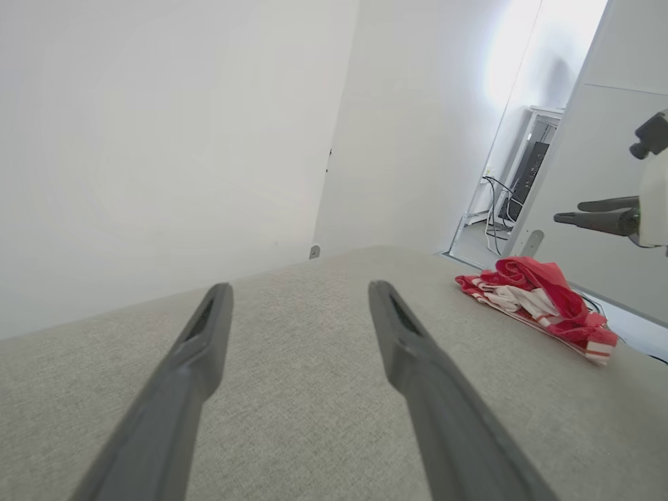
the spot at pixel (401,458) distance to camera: 20cm
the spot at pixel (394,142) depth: 87cm
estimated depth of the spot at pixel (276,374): 24cm
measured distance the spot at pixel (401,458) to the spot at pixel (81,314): 41cm
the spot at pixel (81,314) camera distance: 40cm
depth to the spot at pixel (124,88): 36cm
